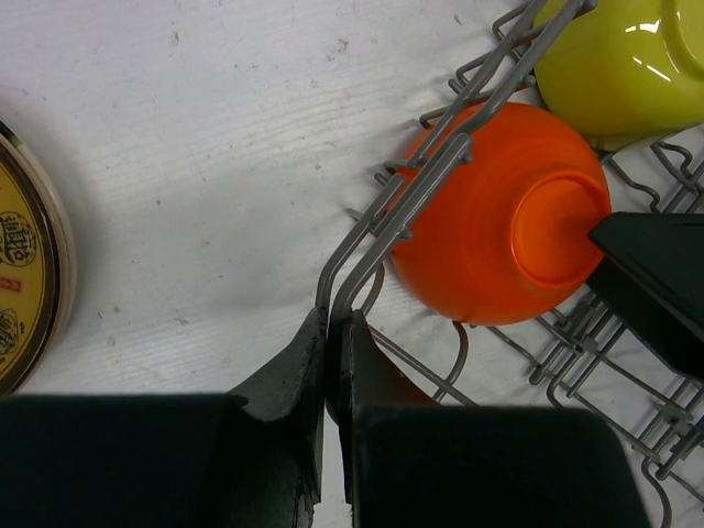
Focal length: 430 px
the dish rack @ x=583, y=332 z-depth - 25.8 centimeters
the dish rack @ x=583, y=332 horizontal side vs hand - right
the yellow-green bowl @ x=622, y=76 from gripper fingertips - 16.5 centimeters
